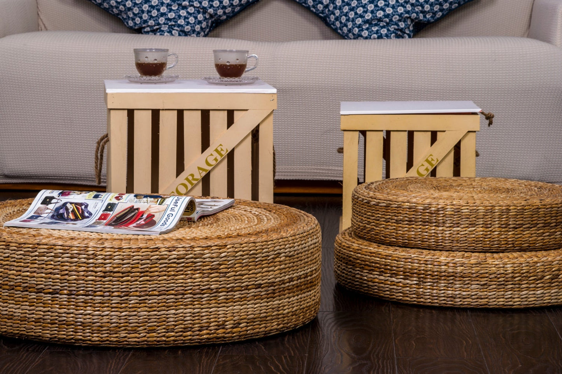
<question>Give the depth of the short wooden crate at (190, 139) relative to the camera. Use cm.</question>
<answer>250.8 centimetres.</answer>
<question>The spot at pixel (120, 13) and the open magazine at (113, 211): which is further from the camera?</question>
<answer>The spot at pixel (120, 13).</answer>
